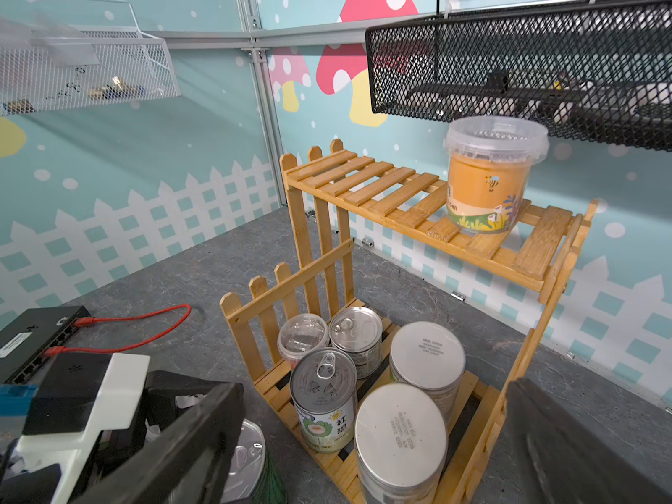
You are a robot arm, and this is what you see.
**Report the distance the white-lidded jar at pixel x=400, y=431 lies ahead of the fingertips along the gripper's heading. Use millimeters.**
97

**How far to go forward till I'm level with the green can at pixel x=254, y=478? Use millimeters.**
65

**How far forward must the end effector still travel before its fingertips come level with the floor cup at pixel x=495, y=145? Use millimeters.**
124

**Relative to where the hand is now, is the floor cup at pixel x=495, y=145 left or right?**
right

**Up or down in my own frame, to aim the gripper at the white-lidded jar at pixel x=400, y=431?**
down

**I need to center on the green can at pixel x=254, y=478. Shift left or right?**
left

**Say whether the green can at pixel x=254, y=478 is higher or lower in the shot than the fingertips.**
lower

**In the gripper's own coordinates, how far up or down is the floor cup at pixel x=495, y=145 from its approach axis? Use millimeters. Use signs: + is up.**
60

